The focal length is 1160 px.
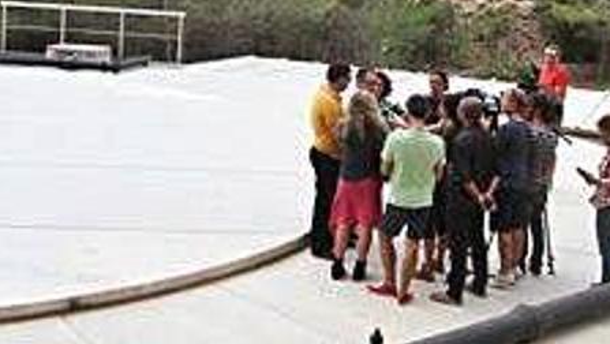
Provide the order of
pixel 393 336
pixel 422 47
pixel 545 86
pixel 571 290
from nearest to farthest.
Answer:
pixel 393 336 < pixel 571 290 < pixel 545 86 < pixel 422 47

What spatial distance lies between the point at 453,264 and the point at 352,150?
1.03 metres

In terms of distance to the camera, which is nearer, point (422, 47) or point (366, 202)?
point (366, 202)

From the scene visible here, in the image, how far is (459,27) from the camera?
38.4 meters

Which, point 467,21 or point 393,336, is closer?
point 393,336

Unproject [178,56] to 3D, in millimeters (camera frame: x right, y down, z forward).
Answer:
(-2506, -2278, 22912)

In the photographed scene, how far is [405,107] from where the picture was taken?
7.93m

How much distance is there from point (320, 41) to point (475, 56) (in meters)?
9.50

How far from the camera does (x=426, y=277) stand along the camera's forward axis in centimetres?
835

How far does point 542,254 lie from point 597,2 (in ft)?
101

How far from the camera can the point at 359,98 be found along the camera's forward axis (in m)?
7.76

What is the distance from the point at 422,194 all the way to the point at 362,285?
1006 mm

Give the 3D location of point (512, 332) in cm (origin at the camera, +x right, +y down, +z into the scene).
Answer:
(130, 100, 729)

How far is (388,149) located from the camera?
7.45m

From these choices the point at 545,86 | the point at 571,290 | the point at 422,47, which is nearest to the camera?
the point at 571,290

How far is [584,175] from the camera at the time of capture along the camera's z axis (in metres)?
8.75

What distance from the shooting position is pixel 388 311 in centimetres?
767

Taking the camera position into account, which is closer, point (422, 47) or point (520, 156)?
point (520, 156)

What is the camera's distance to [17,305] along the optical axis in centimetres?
723

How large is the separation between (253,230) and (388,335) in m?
2.32

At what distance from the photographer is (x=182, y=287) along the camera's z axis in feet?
26.3

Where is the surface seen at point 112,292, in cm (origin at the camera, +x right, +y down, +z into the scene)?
(-126, 79, 762)

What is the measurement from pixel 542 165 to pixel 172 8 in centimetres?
2190
